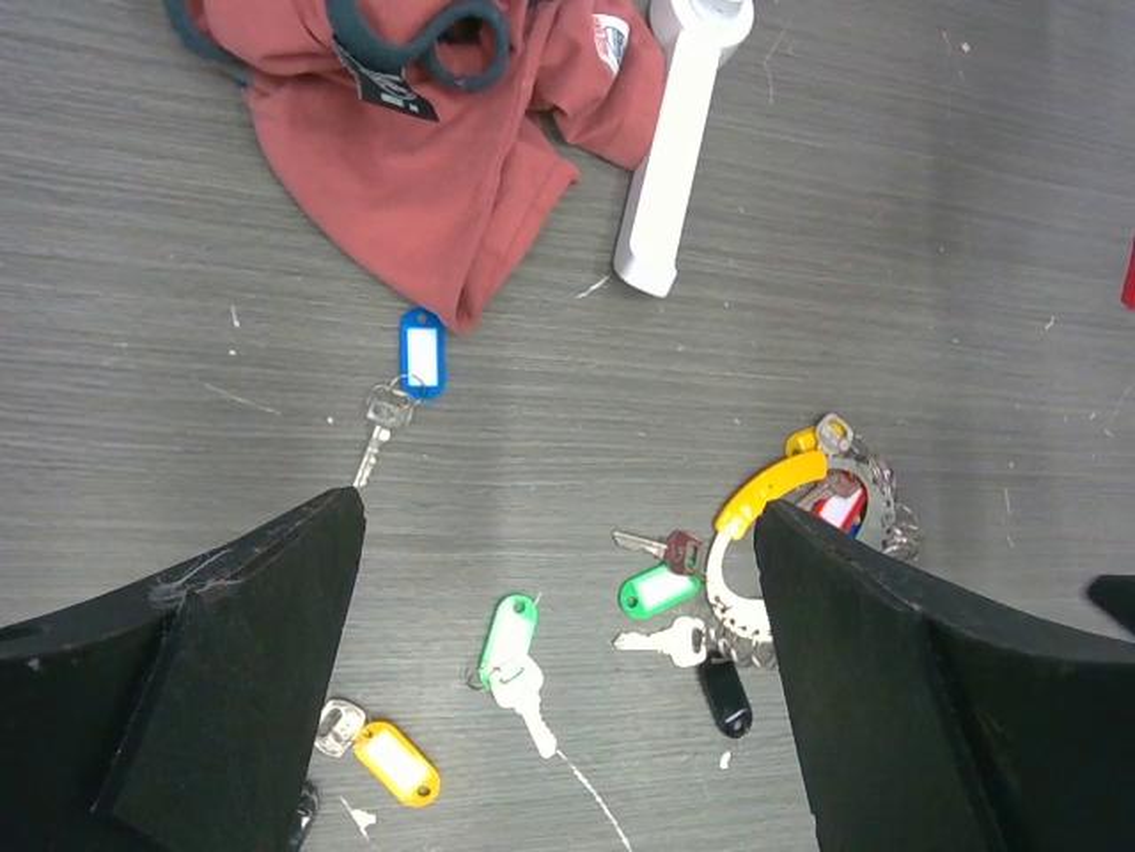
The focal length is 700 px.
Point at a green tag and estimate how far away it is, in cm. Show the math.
Location: (657, 590)
Opposite edges: (621, 607), (681, 577)
Size in the image = sqrt((681 - 621)^2 + (607 - 577)^2) = 67 px
Real size: about 3.7 cm
Depth = focal length * real size / size in the image = 700 * 3.7 / 67 = 38.7 cm
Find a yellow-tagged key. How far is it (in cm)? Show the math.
Location: (383, 749)
Opposite edges: (364, 728), (432, 800)
Size in the image = sqrt((432 - 364)^2 + (800 - 728)^2) = 99 px
Real size: about 4.8 cm
Depth = focal length * real size / size in the image = 700 * 4.8 / 99 = 33.9 cm
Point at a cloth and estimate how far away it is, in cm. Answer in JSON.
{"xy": [438, 205], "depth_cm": 34.1}
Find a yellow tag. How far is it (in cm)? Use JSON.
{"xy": [806, 465], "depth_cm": 40.6}
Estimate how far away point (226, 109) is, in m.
0.344
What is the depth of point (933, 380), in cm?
45.0
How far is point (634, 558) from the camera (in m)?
0.375
